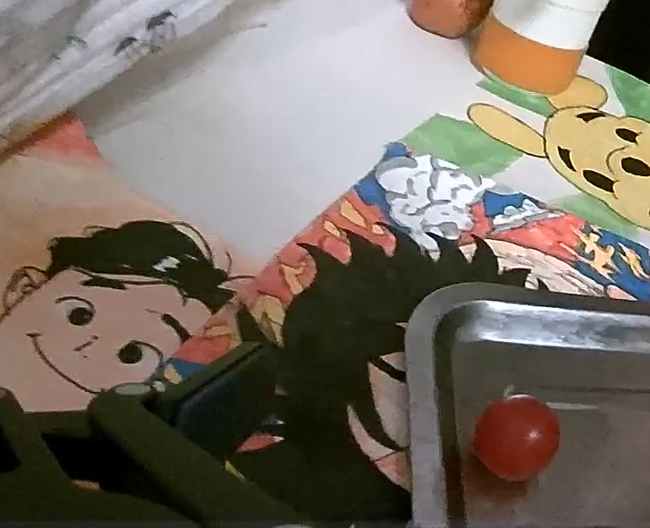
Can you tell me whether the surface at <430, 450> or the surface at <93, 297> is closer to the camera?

the surface at <430, 450>

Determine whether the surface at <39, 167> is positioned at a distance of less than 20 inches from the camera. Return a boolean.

true

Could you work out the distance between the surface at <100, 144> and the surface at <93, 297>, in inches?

3.9 inches

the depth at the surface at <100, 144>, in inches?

12.8 inches

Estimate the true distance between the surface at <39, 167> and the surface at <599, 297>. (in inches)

10.6 inches

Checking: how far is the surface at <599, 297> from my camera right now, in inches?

11.3 inches

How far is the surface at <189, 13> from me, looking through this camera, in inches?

12.2 inches

